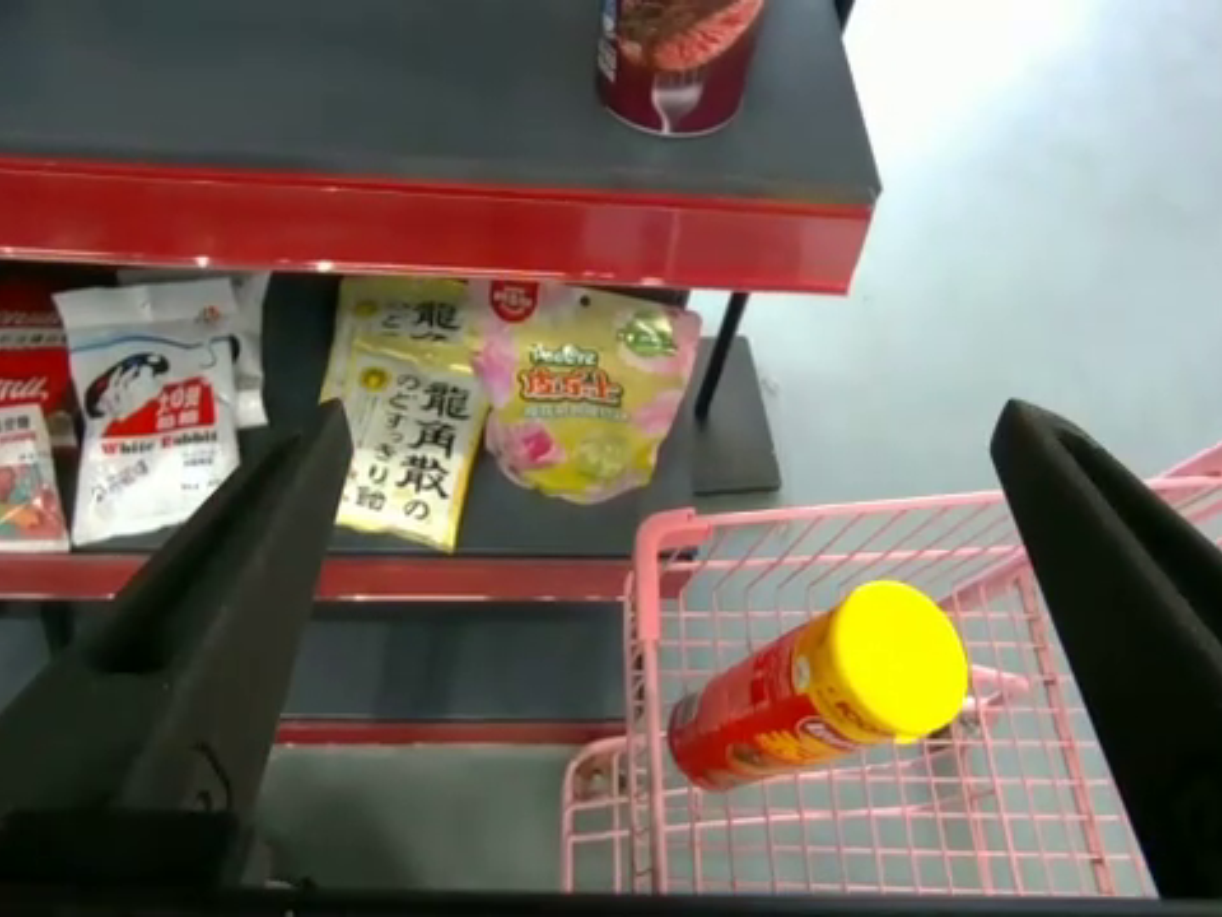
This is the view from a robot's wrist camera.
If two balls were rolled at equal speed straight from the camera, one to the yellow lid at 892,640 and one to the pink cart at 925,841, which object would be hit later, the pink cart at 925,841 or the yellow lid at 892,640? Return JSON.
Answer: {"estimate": "the pink cart"}
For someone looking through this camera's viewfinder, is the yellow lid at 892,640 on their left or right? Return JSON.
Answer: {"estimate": "right"}
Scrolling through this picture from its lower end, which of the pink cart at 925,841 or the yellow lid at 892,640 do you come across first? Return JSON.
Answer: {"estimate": "the pink cart"}
